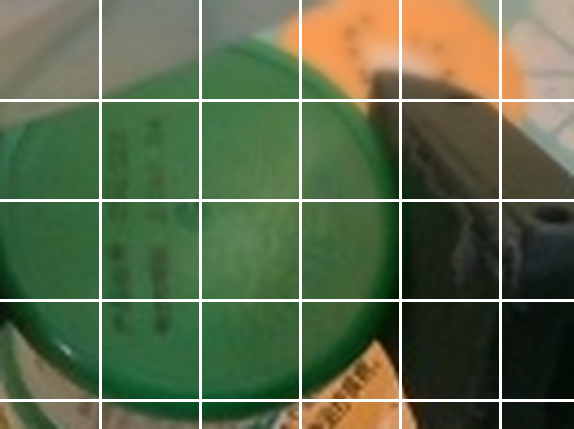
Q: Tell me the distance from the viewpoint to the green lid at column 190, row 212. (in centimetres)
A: Around 8.1 centimeters.
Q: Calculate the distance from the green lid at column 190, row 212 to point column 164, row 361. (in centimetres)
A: Approximately 1.3 centimeters.
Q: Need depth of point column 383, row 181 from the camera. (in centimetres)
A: It's 8.7 centimeters away.
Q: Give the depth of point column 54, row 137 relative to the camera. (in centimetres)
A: That's 8.1 centimeters.
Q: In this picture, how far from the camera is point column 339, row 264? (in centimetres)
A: About 8.2 centimeters from the camera.
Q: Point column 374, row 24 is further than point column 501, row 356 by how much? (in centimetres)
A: My estimate is 11.8 centimeters.
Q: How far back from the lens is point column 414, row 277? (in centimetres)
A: Maybe 9.1 centimeters.
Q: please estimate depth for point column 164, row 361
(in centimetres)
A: Looks like 7.5 centimeters.
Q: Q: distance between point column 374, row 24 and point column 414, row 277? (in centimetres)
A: About 11.6 centimeters apart.
